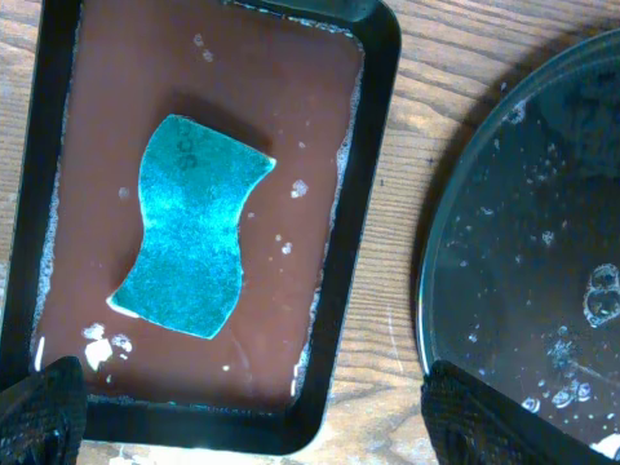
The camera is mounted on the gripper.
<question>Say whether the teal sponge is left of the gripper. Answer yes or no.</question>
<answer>yes</answer>
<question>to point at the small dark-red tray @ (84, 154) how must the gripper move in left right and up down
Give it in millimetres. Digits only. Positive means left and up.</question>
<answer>+101, +5</answer>
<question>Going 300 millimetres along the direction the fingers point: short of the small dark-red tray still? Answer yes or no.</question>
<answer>no</answer>
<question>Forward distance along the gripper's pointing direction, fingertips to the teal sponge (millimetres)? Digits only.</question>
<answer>146</answer>
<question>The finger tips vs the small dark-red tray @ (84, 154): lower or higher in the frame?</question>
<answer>lower</answer>
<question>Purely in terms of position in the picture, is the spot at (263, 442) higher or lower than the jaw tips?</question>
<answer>lower</answer>
